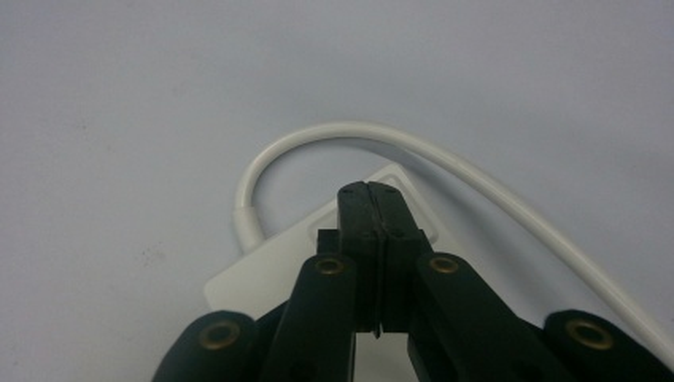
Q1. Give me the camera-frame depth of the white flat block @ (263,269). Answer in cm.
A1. I'd say 11.9 cm.

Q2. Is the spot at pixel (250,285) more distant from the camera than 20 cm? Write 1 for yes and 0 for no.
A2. 0

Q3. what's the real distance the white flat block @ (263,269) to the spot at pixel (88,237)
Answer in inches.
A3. Close to 3.6 in.

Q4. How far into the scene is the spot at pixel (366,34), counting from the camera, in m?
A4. Estimated at 0.172 m.

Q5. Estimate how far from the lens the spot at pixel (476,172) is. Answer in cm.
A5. Roughly 13.0 cm from the viewpoint.

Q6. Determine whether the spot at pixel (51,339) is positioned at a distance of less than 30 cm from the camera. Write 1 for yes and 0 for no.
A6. 1

